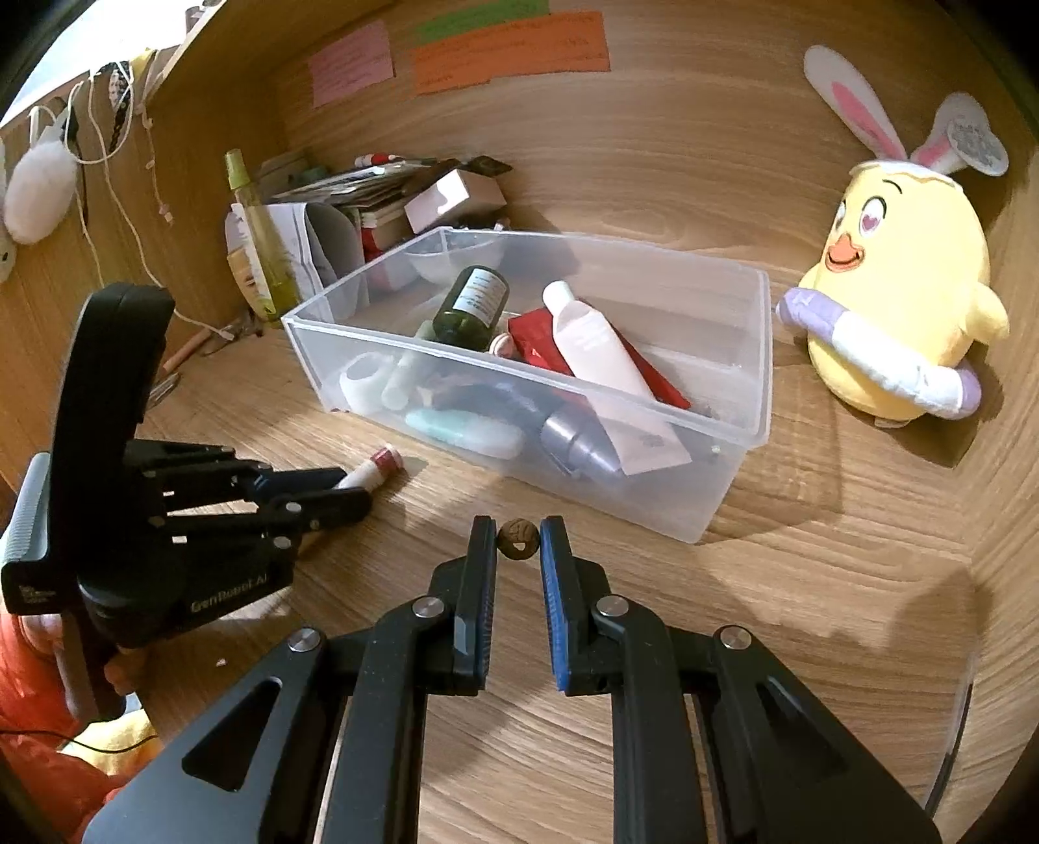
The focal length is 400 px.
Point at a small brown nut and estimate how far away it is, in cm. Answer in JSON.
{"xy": [517, 537], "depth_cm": 12.3}
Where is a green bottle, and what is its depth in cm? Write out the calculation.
Pixel: (467, 317)
Edge pixels: (445, 297), (498, 319)
Apparent span = sqrt((498 - 445)^2 + (319 - 297)^2) = 57 px
Physical span ≈ 3.9 cm
Distance from the camera = focal length * physical span / apparent span = 400 * 3.9 / 57 = 27.4 cm
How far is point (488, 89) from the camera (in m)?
0.28
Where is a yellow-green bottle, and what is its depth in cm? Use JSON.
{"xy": [279, 282], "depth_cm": 36.5}
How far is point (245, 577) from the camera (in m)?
0.10
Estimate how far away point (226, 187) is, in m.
0.36
